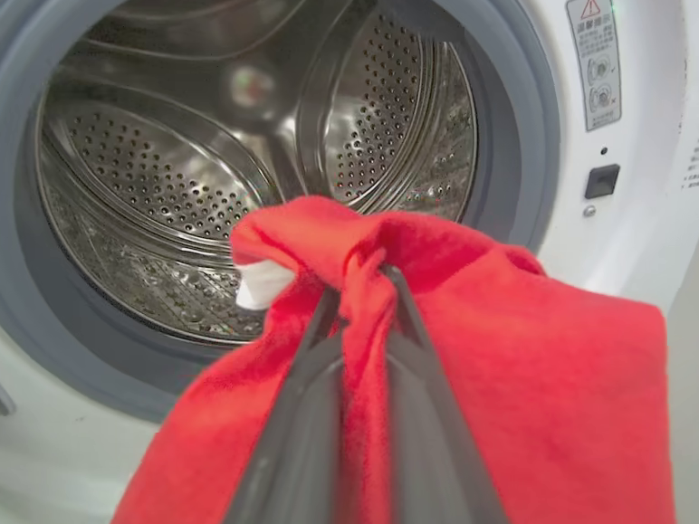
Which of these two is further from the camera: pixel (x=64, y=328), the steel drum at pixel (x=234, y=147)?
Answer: steel drum at pixel (x=234, y=147)
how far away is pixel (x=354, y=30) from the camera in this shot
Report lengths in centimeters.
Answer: 57.1
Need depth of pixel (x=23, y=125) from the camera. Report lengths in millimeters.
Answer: 201
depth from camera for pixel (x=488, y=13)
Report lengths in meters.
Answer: 0.213
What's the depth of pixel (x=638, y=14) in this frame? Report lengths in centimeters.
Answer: 23.0
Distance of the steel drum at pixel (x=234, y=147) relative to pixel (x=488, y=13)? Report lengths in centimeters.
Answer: 46.7
